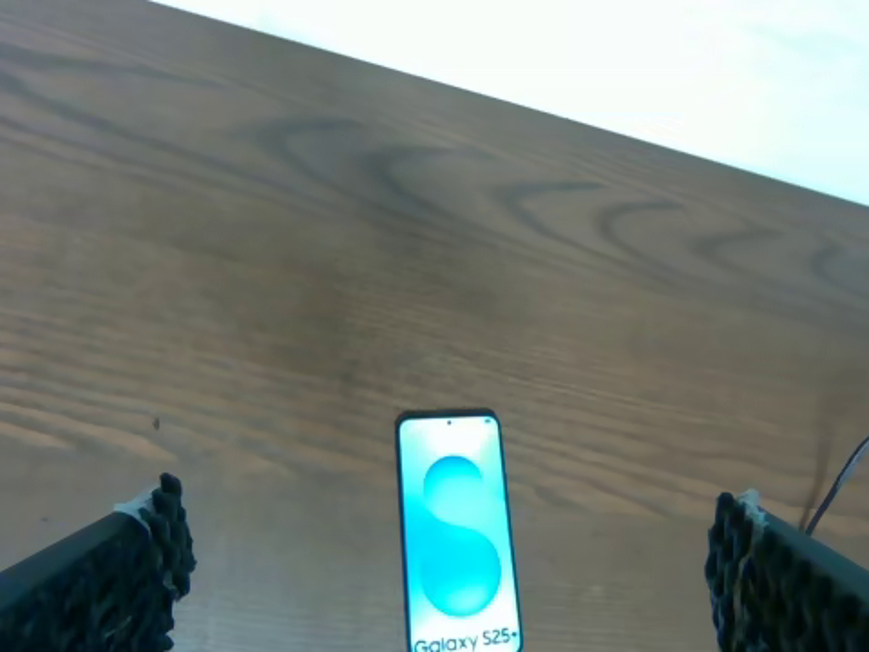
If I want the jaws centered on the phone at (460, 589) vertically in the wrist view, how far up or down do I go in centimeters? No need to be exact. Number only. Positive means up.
-25
